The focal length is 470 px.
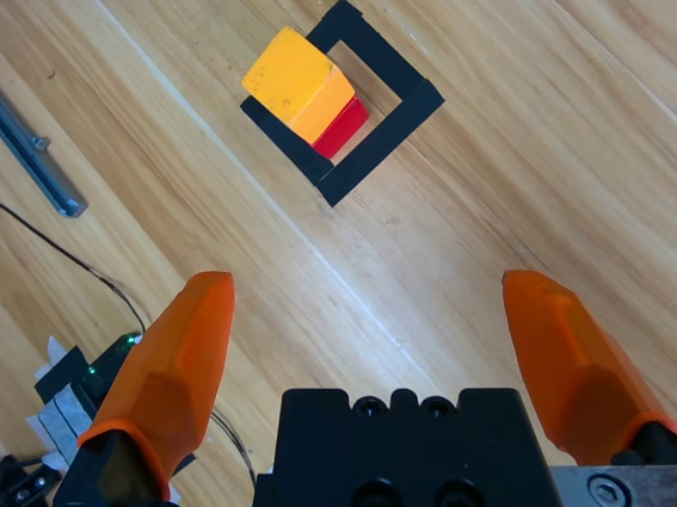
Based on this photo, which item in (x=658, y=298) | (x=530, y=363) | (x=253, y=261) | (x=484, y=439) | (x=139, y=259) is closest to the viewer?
(x=484, y=439)

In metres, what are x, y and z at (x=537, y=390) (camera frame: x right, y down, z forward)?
(0.052, 0.036, 0.120)

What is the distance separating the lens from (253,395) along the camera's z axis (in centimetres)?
33.8

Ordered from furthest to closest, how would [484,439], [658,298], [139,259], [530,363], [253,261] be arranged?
[139,259] > [253,261] > [658,298] > [530,363] > [484,439]

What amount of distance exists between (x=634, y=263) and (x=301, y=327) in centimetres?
21.6

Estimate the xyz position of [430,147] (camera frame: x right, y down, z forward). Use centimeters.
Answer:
(6.0, -6.9, 30.6)

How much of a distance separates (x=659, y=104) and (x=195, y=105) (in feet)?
1.006

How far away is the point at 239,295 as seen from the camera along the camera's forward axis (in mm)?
340

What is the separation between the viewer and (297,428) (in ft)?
0.248

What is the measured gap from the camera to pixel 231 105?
1.119ft

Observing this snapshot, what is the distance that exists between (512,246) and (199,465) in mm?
276

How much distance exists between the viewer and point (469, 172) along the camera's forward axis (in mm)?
299

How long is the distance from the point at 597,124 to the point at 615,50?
0.045m

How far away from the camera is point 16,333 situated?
15.38 inches

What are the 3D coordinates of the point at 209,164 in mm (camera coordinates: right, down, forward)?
(-94, -65, 346)

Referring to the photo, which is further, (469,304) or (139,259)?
(139,259)

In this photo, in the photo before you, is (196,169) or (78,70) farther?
(78,70)

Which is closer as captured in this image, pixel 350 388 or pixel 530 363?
pixel 530 363

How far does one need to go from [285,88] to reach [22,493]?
0.375 metres

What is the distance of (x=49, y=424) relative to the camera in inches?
14.11

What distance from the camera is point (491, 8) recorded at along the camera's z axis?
29.5 centimetres

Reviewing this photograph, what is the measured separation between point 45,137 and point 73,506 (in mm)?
385

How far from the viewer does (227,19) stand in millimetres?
341
